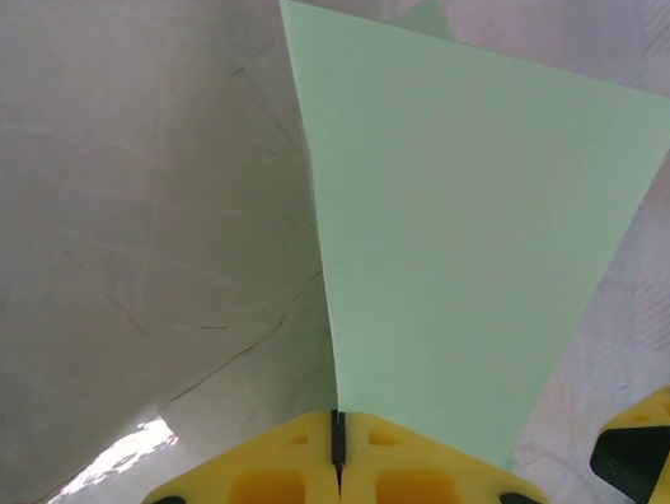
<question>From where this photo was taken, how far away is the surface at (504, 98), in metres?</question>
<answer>That's 0.111 meters.</answer>
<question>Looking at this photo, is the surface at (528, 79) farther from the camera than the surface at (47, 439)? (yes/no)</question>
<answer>Yes</answer>
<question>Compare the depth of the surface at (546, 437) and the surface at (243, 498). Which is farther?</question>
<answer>Farther: the surface at (546, 437)</answer>
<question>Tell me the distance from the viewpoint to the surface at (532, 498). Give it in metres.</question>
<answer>Somewhere near 0.062 meters.</answer>
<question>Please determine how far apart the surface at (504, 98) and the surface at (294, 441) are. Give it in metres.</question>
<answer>It comes to 0.084 meters.</answer>
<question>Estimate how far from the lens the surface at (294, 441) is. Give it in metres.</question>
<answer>0.079 meters from the camera.</answer>
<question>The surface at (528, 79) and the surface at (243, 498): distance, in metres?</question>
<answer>It's about 0.102 meters.</answer>
